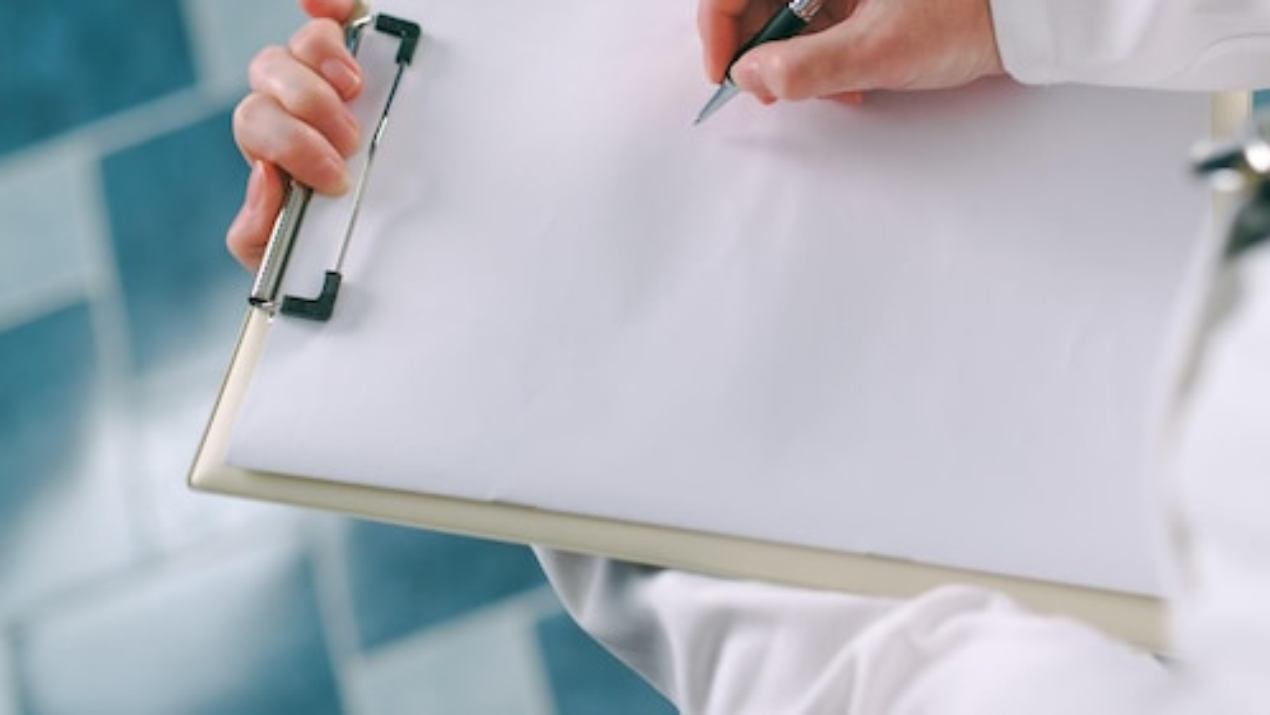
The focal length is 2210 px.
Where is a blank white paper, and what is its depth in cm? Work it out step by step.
Pixel: (734, 286)
Edges: (306, 225), (1154, 354)
Apparent size = √((1154 − 306)² + (354 − 225)²) = 858 px
Actual size ≈ 26.9 cm
Distance = focal length × actual size ÷ apparent size = 2210 × 26.9 ÷ 858 = 69.3 cm
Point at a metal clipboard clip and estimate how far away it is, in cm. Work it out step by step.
Pixel: (304, 194)
Edges: (281, 314), (400, 19)
Apparent size = √((400 − 281)² + (314 − 19)²) = 318 px
Actual size ≈ 10.0 cm
Distance = focal length × actual size ÷ apparent size = 2210 × 10.0 ÷ 318 = 69.5 cm
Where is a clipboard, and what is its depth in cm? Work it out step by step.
Pixel: (571, 520)
Edges: (296, 230), (1159, 642)
Apparent size = √((1159 − 296)² + (642 − 230)²) = 956 px
Actual size ≈ 28.8 cm
Distance = focal length × actual size ÷ apparent size = 2210 × 28.8 ÷ 956 = 66.6 cm
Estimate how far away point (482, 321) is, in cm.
68.8
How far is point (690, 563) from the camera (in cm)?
66.2
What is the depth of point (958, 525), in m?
0.67
